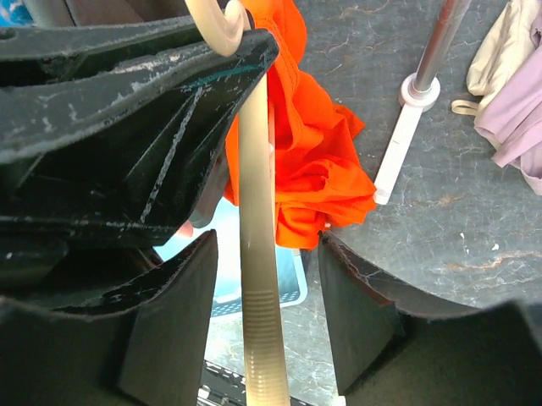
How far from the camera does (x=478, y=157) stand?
499 millimetres

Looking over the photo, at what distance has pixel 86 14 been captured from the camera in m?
0.22

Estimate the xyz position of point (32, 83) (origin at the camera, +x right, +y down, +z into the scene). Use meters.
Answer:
(-0.059, -0.030, 0.082)

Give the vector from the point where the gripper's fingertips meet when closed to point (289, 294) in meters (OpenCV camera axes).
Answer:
(0.030, 0.123, 0.361)

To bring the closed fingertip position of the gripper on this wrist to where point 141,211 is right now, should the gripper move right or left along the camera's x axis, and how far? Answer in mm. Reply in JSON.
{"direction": "left", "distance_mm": 40}

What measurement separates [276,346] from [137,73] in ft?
0.32

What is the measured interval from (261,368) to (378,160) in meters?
0.47

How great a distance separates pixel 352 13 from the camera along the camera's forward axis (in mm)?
565

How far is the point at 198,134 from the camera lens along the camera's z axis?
0.12 metres

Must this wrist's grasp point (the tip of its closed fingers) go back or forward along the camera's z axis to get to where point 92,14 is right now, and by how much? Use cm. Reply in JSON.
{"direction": "forward", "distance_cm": 7.3}

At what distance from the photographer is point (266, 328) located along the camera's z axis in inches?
4.63

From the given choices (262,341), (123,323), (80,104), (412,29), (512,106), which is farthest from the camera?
(412,29)

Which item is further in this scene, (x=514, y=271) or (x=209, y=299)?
(x=514, y=271)

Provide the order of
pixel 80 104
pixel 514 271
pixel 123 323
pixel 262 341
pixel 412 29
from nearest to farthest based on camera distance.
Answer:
pixel 123 323 < pixel 80 104 < pixel 262 341 < pixel 514 271 < pixel 412 29

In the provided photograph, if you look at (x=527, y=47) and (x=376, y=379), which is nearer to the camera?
(x=376, y=379)

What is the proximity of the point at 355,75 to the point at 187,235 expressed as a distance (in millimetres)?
384

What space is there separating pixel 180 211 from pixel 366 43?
54.7cm

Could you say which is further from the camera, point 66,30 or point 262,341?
point 262,341

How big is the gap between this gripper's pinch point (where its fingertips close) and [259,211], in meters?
0.03

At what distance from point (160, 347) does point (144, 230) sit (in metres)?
0.05

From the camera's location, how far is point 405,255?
0.51 metres

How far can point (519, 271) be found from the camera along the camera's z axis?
18.62 inches

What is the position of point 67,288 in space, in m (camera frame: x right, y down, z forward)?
(-0.055, 0.023, 0.089)

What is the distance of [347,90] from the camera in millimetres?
555

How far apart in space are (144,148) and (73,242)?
0.03m

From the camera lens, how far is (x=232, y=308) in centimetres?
52.2

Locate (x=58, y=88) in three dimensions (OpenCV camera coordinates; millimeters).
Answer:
(-48, -26, 74)
